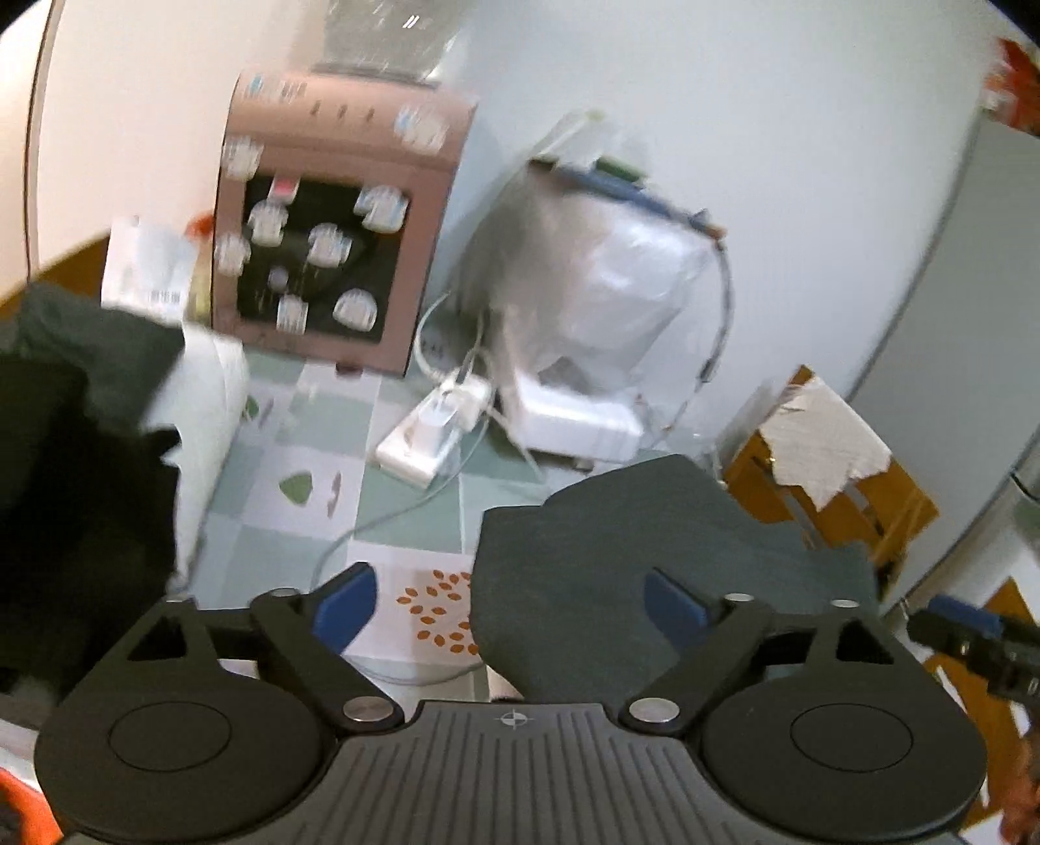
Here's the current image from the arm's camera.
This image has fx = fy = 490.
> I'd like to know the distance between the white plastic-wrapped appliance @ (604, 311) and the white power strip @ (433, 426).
Roughly 188mm
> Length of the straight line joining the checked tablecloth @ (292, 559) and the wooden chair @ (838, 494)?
Roughly 895mm
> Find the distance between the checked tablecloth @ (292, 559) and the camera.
Roughly 357mm
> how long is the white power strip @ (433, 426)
Roughly 127mm
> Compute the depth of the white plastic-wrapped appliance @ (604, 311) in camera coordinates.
Roughly 431mm
